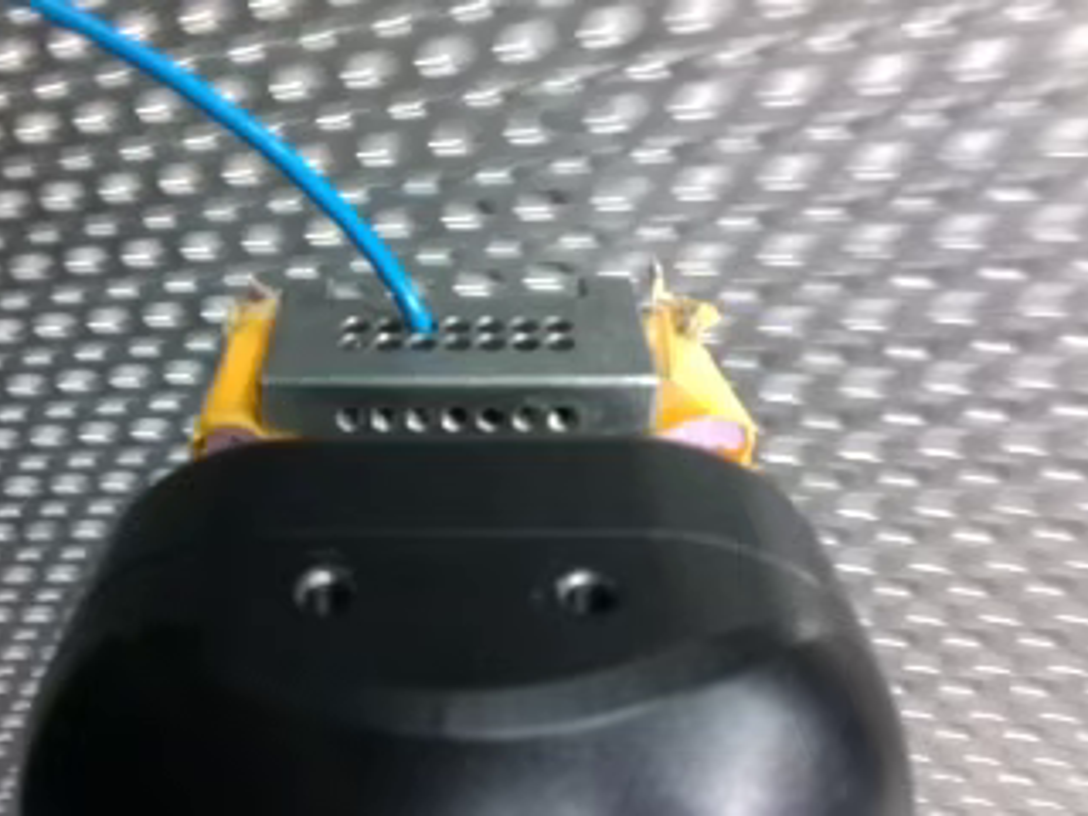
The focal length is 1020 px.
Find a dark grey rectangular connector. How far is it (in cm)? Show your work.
Position in the image: (532, 365)
Endpoints: (266, 360), (650, 356)
Span in the image = sqrt((650 - 266)^2 + (360 - 356)^2) = 384 px
Real span: about 4.6 cm
Depth = focal length * real span / span in the image = 1020 * 4.6 / 384 = 12.2 cm
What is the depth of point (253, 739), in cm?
6.8
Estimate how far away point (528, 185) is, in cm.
26.5
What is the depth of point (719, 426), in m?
0.12
